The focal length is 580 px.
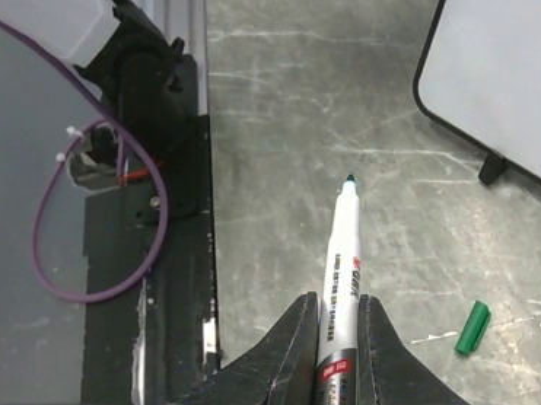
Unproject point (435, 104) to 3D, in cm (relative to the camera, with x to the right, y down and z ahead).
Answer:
(14.4, -8.6, 49.1)

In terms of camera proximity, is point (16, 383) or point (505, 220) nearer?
point (505, 220)

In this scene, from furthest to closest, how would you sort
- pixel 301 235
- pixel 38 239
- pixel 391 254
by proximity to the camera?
pixel 38 239, pixel 301 235, pixel 391 254

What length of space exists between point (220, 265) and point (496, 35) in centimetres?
29.8

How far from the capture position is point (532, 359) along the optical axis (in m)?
0.391

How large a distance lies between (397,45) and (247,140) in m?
0.179

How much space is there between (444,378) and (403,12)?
38.2 centimetres

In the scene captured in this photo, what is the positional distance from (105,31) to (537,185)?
1.199ft

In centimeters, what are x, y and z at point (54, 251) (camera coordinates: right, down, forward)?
(-20.2, 4.7, 57.5)

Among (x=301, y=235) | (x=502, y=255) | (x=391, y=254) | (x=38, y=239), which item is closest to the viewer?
(x=502, y=255)

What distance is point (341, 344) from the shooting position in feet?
0.433

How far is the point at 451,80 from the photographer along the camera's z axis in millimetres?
471

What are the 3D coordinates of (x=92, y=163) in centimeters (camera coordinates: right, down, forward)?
(-17.5, -3.8, 60.9)

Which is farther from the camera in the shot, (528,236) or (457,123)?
(457,123)

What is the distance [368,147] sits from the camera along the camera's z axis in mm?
528

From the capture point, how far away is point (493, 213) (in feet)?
1.499

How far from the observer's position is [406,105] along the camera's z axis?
538 millimetres

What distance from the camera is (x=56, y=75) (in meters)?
0.703

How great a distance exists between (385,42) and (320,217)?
8.13 inches

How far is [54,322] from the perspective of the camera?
0.534 metres

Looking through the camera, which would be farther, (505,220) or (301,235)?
(301,235)

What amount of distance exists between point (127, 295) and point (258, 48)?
0.960 feet

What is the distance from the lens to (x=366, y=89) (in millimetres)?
562
